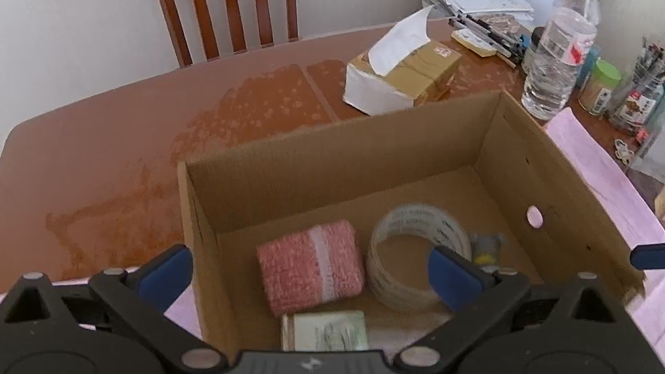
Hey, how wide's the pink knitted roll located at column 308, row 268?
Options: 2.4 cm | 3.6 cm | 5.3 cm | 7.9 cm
7.9 cm
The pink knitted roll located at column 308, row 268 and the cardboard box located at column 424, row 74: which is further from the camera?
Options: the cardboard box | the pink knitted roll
the cardboard box
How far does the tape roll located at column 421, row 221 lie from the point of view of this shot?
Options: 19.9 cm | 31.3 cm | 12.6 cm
31.3 cm
